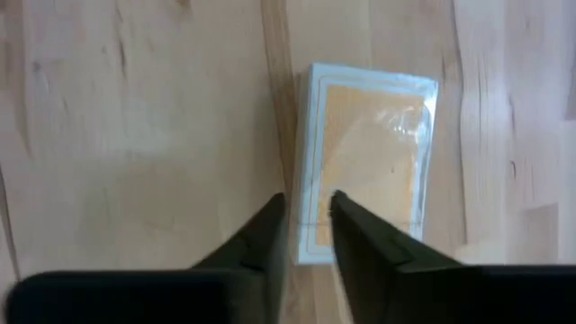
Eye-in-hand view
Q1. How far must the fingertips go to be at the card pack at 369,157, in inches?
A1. 1.9 inches

